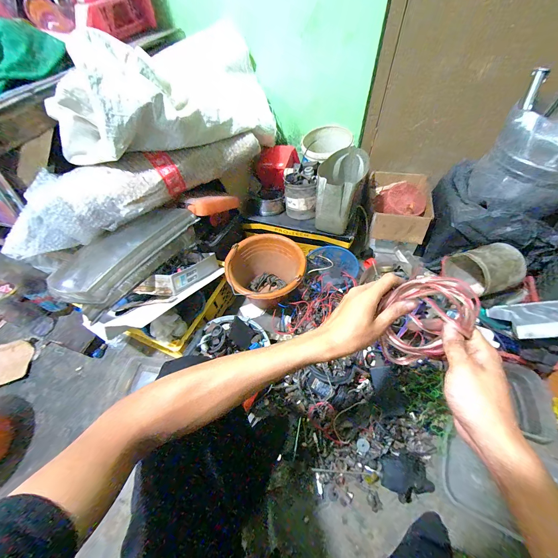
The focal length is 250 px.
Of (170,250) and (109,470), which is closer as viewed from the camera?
(109,470)

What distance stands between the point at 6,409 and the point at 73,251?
498 mm

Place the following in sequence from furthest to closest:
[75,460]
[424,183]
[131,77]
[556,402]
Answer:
1. [424,183]
2. [556,402]
3. [131,77]
4. [75,460]

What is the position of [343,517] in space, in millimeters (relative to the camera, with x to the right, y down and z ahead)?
(144, 533, 568)

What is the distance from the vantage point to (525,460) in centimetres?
20.8

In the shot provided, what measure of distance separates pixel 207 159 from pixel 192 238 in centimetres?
22.6

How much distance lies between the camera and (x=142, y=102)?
0.524 meters

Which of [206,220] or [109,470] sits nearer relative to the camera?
[109,470]

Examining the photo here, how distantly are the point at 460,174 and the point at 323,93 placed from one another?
0.552m

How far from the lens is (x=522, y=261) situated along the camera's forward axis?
26.90 inches

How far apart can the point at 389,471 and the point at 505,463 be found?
48.3 centimetres

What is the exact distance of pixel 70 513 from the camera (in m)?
0.192

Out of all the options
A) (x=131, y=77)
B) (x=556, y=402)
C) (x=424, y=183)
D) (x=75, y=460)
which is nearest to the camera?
(x=75, y=460)

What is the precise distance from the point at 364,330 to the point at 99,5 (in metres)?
1.072

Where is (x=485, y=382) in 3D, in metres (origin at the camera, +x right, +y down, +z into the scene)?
(0.191, 0.095, 0.235)

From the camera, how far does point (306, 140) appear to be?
900mm

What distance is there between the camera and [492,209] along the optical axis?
2.515 ft

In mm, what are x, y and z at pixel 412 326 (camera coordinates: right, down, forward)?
(169, 61, 321)

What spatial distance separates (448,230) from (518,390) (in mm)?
510

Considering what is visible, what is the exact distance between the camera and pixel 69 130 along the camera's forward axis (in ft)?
1.920

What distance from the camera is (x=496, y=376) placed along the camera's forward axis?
0.776ft

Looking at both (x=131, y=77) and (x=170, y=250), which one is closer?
(x=131, y=77)

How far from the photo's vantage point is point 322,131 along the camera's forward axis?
88.4 centimetres
